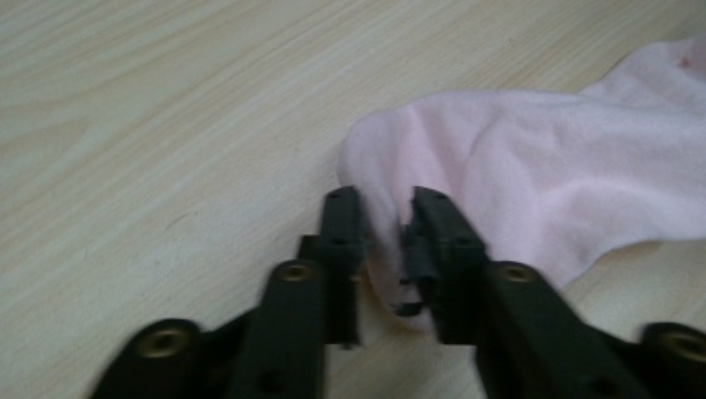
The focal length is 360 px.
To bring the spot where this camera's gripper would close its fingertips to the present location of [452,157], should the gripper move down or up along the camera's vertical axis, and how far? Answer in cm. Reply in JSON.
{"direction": "up", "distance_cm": 2.1}

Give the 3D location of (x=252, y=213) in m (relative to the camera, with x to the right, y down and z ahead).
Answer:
(-0.036, 0.005, 0.129)

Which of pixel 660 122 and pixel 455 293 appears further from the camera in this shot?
pixel 660 122

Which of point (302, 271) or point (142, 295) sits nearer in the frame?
point (302, 271)

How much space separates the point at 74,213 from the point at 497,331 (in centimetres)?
14.3

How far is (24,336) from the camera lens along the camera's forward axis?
0.374 ft

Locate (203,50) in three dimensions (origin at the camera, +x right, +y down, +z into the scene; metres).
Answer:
(-0.065, -0.065, 0.156)

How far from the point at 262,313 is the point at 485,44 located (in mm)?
148

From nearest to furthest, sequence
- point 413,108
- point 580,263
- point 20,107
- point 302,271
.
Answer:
point 302,271
point 580,263
point 413,108
point 20,107

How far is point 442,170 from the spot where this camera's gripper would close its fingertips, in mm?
26

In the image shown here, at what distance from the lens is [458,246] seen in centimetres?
7.5

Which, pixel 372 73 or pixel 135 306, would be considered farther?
pixel 372 73

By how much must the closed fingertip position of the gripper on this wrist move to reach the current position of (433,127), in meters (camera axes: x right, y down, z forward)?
(0.018, -0.032, 0.008)

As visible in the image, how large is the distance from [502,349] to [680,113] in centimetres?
10.6

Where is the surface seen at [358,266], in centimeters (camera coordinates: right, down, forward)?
(0.1, 1.5, 7.8)

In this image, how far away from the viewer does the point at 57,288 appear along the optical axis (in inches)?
4.69

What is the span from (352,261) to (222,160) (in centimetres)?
8.2

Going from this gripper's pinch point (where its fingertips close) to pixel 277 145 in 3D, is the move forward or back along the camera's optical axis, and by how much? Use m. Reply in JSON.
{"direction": "forward", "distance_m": 0.025}

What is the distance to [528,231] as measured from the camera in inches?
4.03

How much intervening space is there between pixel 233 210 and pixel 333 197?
0.05 meters

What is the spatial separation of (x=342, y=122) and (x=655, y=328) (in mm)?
112

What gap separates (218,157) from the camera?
0.14m

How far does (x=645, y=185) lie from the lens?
0.11 m

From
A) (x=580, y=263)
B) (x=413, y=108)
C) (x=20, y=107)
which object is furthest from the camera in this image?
(x=20, y=107)

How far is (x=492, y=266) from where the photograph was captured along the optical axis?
7.2 cm

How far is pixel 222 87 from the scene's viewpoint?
149 mm

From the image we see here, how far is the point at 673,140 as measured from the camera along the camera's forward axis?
10.4 centimetres
